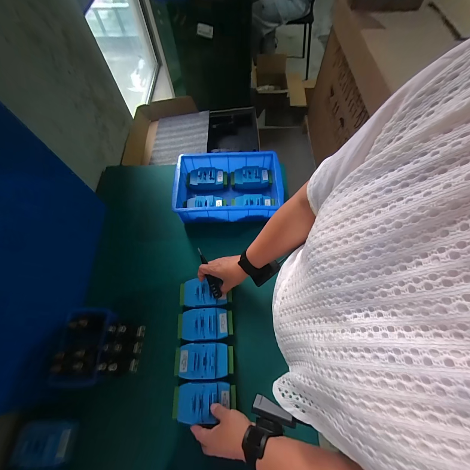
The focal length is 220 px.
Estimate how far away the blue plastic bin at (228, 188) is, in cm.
64.6
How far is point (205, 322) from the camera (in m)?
0.483
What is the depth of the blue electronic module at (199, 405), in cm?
43.6
